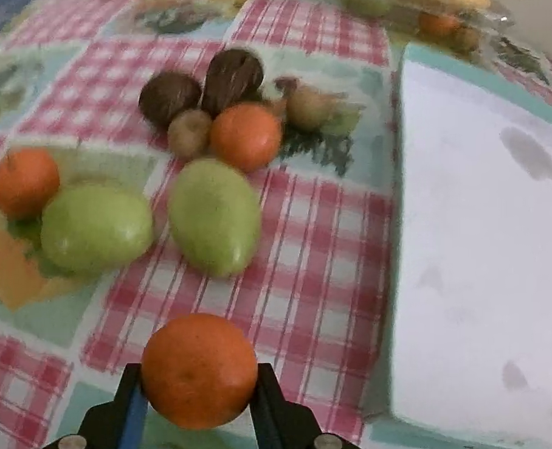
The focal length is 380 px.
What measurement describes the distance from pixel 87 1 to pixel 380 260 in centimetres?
39.8

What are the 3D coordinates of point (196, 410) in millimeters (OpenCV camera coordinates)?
(-20, 50, 90)

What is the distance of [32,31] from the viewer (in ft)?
0.96

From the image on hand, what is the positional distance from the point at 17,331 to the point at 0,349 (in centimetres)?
1.2

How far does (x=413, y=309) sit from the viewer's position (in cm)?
15.5

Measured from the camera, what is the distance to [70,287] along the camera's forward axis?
0.15 meters

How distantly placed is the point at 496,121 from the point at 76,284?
0.960ft

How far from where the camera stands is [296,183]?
19.2 cm

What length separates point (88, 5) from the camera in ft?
1.05

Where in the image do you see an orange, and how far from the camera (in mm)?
(199,370), 90 mm

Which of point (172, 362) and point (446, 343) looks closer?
point (172, 362)

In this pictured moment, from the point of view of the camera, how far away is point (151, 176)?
18.8 cm

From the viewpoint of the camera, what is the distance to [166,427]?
0.12 metres

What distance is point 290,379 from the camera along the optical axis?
0.14 meters

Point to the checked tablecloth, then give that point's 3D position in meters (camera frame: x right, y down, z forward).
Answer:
(318, 238), at (0.020, 0.006, 0.175)

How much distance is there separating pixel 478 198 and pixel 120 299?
0.648 ft

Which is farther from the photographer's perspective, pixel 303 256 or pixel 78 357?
pixel 303 256

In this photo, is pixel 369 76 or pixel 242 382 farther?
pixel 369 76

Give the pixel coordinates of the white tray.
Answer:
(525, 250)

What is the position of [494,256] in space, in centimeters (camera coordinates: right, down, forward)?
(11.8, 1.2, 17.5)
